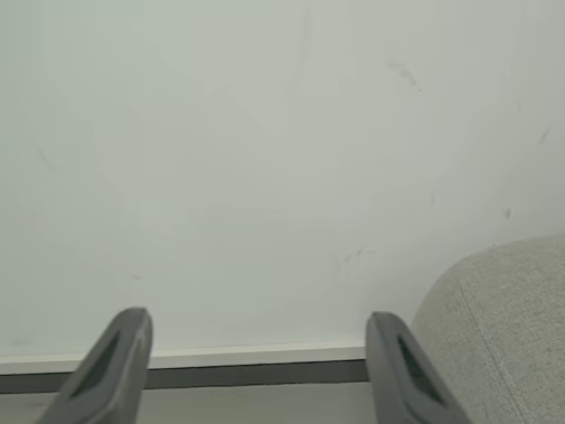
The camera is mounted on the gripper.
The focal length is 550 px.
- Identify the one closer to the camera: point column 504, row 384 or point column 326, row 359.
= point column 504, row 384
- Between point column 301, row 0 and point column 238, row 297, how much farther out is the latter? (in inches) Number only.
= 5.5
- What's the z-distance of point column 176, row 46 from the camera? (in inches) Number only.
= 24.1
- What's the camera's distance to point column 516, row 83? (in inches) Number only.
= 24.1
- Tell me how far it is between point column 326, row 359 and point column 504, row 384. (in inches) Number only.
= 17.9
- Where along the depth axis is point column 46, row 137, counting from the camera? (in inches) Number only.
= 25.7
